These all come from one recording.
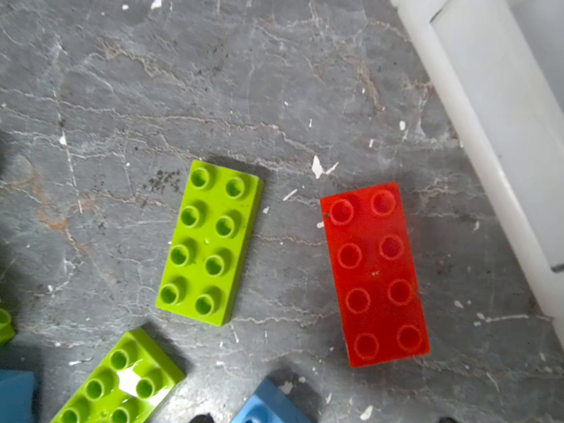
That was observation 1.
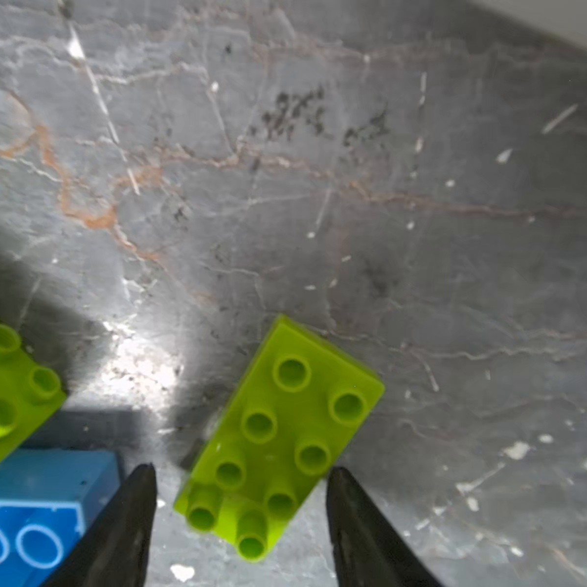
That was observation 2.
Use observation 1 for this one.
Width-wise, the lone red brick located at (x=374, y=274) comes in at 3.1 centimetres.
